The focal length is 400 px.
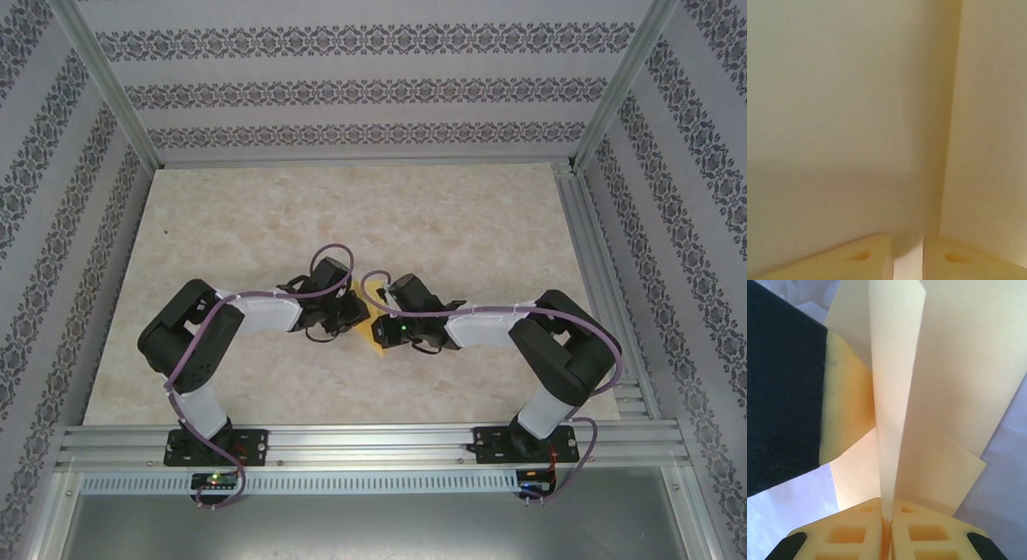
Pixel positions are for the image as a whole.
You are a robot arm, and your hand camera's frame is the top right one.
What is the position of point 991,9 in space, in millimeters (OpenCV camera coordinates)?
(24, -30, 87)

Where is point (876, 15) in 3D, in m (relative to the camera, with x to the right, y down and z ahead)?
(-0.002, -0.023, 0.071)

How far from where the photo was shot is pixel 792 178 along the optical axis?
74mm

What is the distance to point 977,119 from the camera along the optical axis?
3.86 inches

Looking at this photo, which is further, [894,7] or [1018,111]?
[1018,111]

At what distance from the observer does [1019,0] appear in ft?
0.298

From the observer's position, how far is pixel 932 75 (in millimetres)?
84

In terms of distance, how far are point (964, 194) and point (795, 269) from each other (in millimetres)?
48

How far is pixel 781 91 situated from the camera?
6.6cm

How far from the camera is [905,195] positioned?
9.2 cm

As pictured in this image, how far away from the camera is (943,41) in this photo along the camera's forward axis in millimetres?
83

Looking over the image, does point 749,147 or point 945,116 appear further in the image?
point 945,116

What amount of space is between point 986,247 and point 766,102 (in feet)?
0.260

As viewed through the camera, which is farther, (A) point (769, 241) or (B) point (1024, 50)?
(B) point (1024, 50)

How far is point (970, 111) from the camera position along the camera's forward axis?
9.6 centimetres

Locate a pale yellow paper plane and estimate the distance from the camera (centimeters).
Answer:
(841, 67), 7.1 centimeters
